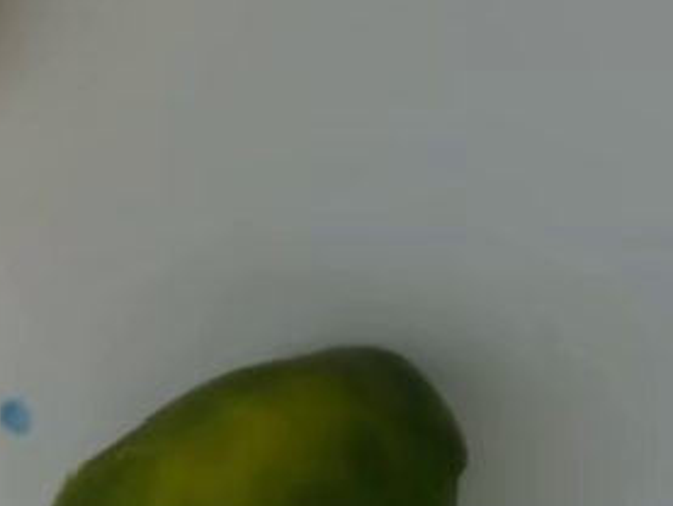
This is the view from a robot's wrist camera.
The camera sees the point at (628, 200) at a depth of 13 inches.
The camera sees the point at (188, 20) at a depth of 13 inches.
The camera sees the point at (163, 125) at a depth of 13 inches.
The camera sees the point at (319, 64) at a depth of 13 inches.
The camera sees the point at (20, 52) at a depth of 13 inches.
The camera sees the point at (649, 453) at a depth of 12 inches.
